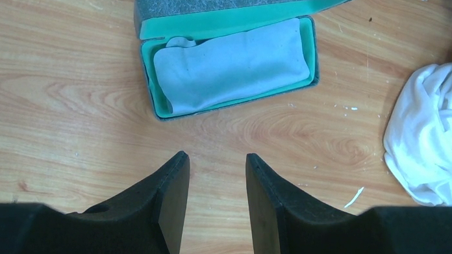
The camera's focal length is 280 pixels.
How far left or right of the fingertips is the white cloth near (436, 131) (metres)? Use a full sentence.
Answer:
Compared with the fingertips, the white cloth near (436, 131) sits off to the side by 0.224 m right.
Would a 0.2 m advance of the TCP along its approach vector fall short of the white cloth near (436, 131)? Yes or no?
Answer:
No.
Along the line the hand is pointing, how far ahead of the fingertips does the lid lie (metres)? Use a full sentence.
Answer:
The approach depth from the fingertips to the lid is about 0.069 m.
